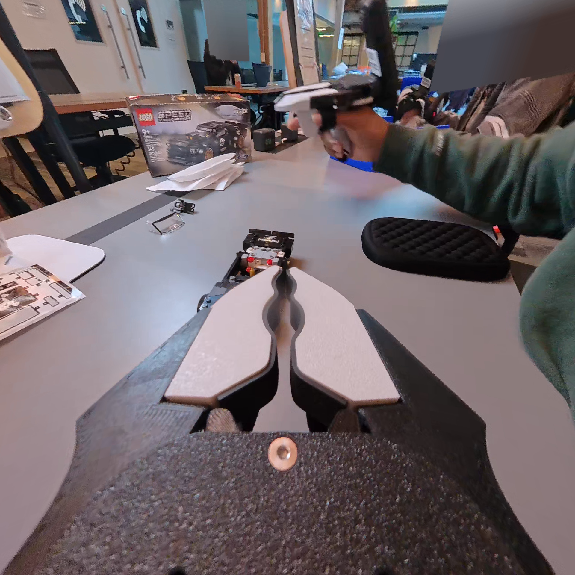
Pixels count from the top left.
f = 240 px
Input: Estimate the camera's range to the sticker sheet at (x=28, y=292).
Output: It's about 25.6 cm away.
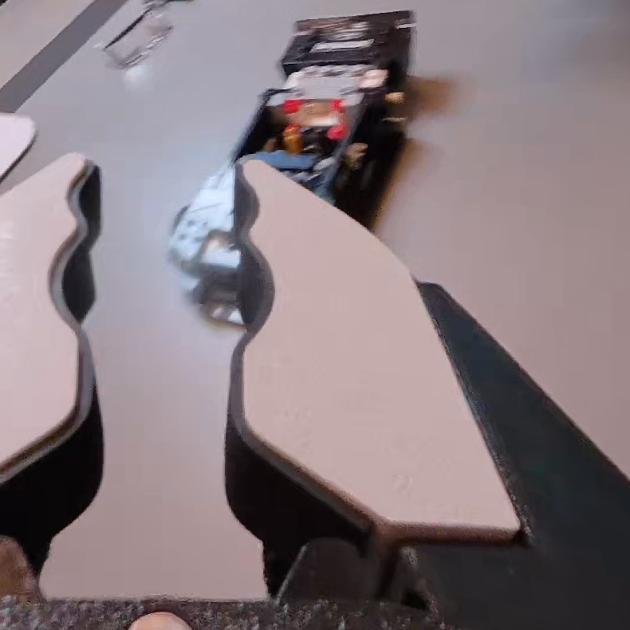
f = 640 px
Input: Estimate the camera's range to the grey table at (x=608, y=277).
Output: It's about 24.7 cm away.
